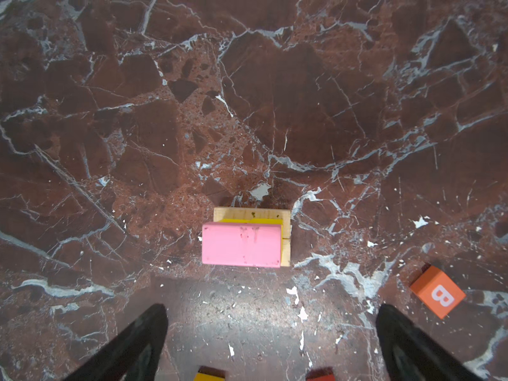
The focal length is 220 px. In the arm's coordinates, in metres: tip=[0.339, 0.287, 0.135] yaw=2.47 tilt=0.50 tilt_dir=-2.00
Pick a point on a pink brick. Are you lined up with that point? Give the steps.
Pink brick: pixel (241, 243)
Spot straight below the gripper: (278, 267)
Offset right in the picture ≈ -0.027 m
Offset up in the picture ≈ 0.015 m
Picture right, in the arm's axes = (cos(yaw), sin(yaw)) = (cos(2.47), sin(2.47)) = (-0.783, 0.622)
Picture up, in the arm's axes = (-sin(yaw), cos(yaw)) = (-0.622, -0.783)
Move = offset right × picture right + offset up × picture up = -0.027 × (-0.783, 0.622) + 0.015 × (-0.622, -0.783) = (0.012, -0.029) m
Target = tip + move = (0.339, 0.287) + (0.012, -0.029) = (0.351, 0.258) m
Distance to move = √(0.012² + (-0.029)²) = 0.031 m
Lined up (within 0.02 m)? 0.031 ≥ 0.02, so no
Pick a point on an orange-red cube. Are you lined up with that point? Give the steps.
Orange-red cube: pixel (437, 292)
Spot straight below the gripper: (278, 267)
Offset right in the picture ≈ 0.139 m
Offset up in the picture ≈ -0.033 m
Picture right, in the arm's axes = (cos(yaw), sin(yaw)) = (cos(2.47), sin(2.47)) = (-0.783, 0.622)
Picture up, in the arm's axes = (-sin(yaw), cos(yaw)) = (-0.622, -0.783)
Move = offset right × picture right + offset up × picture up = 0.139 × (-0.783, 0.622) + (-0.033) × (-0.622, -0.783) = (-0.088, 0.112) m
Target = tip + move = (0.339, 0.287) + (-0.088, 0.112) = (0.251, 0.399) m
Distance to move = √((-0.088)² + 0.112²) = 0.142 m
Lined up (within 0.02 m)? 0.142 ≥ 0.02, so no
